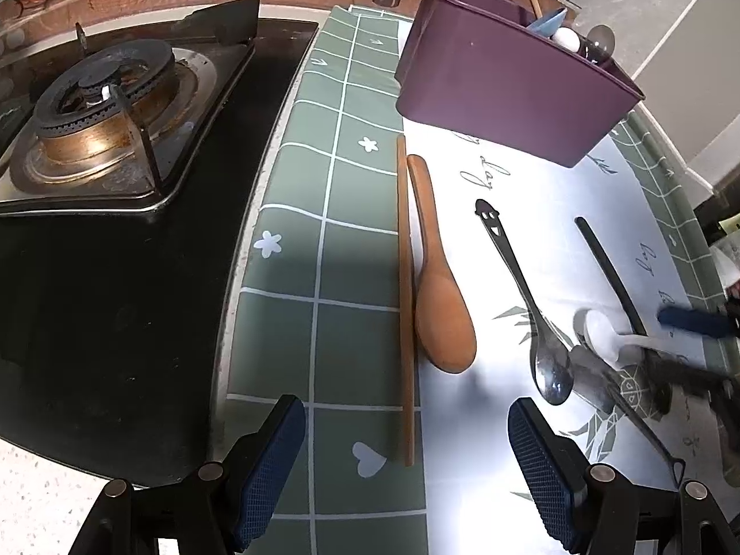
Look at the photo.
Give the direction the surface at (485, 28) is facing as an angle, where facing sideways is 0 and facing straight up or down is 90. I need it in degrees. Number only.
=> 4
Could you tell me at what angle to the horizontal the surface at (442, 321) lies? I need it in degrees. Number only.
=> 15
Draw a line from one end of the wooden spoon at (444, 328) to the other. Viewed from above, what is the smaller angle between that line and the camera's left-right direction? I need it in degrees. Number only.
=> 85
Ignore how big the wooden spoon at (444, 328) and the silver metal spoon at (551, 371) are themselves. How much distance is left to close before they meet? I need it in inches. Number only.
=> 1.3
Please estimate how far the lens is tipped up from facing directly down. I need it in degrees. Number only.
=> 32
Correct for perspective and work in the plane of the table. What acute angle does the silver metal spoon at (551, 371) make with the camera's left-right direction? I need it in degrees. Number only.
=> 80
